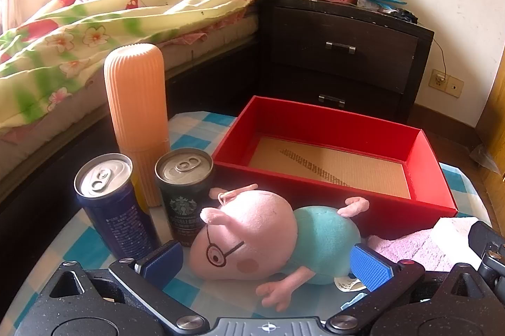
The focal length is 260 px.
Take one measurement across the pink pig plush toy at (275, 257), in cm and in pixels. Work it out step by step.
Physical span ≈ 9.0 cm
Edge pixels: (269, 306), (283, 198)
Span in the image = √((283 - 269)² + (306 - 198)²) = 109 px
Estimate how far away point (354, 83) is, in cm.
75.6
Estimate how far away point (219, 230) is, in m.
0.20
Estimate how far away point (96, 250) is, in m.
0.24
